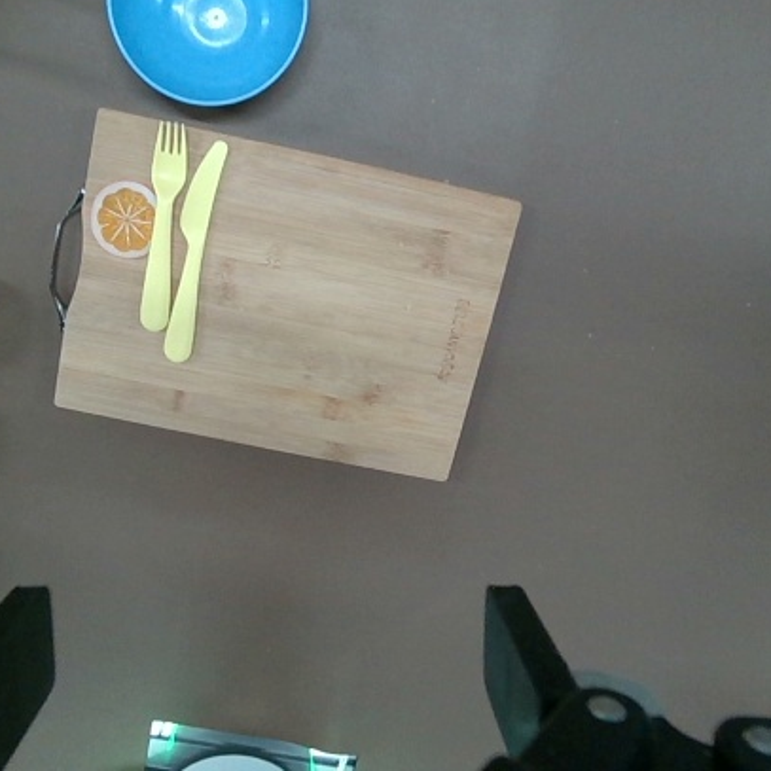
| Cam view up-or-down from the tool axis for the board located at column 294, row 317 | Up |
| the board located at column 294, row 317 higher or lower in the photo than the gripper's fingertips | Higher |
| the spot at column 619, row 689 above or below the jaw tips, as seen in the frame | Below |
